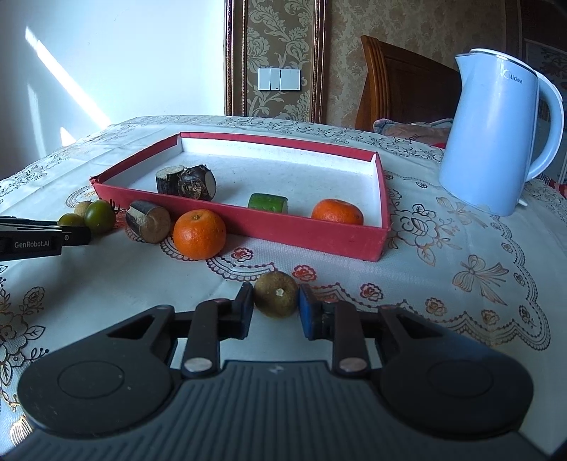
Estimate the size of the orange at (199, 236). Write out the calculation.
True size ≈ 4.0 cm
Opposite edges: (199, 209), (199, 259)
Size in pixels = 259 − 209 = 50 px
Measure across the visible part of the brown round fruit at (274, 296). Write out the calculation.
True size ≈ 2.5 cm
Opposite edges: (274, 317), (276, 270)
Size in pixels = √((276 − 274)² + (317 − 270)²) = 47 px
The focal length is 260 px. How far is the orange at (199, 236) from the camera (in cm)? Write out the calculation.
Depth = focal length × true size ÷ size in pixels = 260 × 4.0 ÷ 50 = 20.8 cm
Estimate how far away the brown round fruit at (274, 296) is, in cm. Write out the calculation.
Depth = focal length × true size ÷ size in pixels = 260 × 2.5 ÷ 47 = 13.8 cm
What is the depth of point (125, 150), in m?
0.45
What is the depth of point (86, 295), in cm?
16.3
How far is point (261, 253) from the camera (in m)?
0.21
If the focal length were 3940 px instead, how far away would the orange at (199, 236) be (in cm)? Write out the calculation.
Depth = focal length × true size ÷ size in pixels = 3940 × 4.0 ÷ 50 = 315.2 cm
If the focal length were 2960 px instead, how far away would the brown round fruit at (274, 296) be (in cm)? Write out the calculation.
Depth = focal length × true size ÷ size in pixels = 2960 × 2.5 ÷ 47 = 157.4 cm
